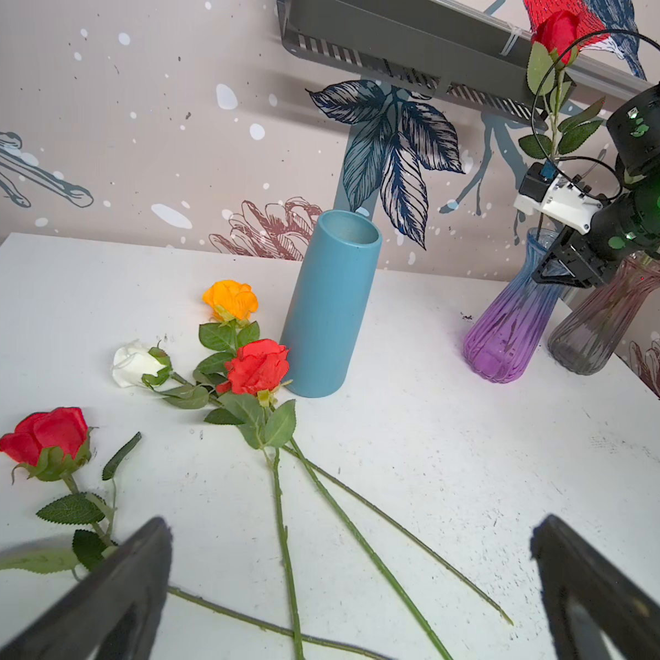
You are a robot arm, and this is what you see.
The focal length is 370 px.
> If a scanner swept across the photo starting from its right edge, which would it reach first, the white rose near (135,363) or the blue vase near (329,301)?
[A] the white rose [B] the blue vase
B
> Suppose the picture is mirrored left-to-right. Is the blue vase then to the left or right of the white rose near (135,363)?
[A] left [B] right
A
